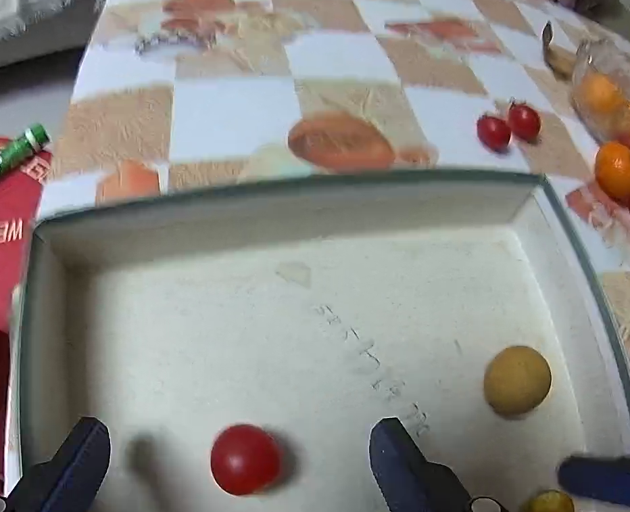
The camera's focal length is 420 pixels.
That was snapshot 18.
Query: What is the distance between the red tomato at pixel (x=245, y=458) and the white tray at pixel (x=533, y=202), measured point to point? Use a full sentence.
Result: The red tomato at pixel (x=245, y=458) and the white tray at pixel (x=533, y=202) are 0.162 meters apart.
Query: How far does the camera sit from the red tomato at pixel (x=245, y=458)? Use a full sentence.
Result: The camera sees the red tomato at pixel (x=245, y=458) at a depth of 0.104 meters.
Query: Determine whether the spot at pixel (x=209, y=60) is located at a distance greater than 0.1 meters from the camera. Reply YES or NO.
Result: YES
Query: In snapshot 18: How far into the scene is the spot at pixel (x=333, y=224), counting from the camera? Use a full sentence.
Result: The range from the camera to the spot at pixel (x=333, y=224) is 0.162 meters.
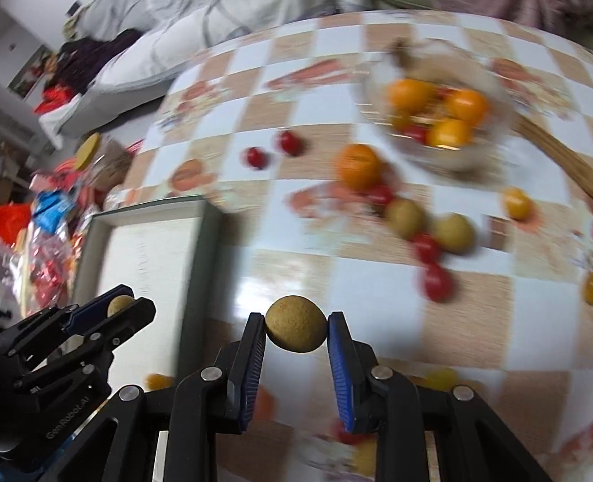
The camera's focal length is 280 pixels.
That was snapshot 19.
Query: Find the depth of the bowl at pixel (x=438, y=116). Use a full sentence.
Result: Seen from the camera, the bowl at pixel (x=438, y=116) lies at a depth of 0.179 meters.
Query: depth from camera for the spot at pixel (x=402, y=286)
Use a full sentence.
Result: The z-distance from the camera to the spot at pixel (x=402, y=286) is 0.174 meters.
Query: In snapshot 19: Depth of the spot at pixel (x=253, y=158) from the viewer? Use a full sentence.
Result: From the lens, the spot at pixel (x=253, y=158) is about 0.242 meters away.
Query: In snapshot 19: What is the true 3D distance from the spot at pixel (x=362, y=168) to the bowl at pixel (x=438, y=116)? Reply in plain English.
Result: Straight-line distance, the spot at pixel (x=362, y=168) to the bowl at pixel (x=438, y=116): 0.081 meters.
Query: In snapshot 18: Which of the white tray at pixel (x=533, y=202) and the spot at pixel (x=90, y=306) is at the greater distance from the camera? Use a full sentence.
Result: Of the white tray at pixel (x=533, y=202) and the spot at pixel (x=90, y=306), the camera is farther from the white tray at pixel (x=533, y=202).
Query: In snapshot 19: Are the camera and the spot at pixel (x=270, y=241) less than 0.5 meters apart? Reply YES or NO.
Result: YES
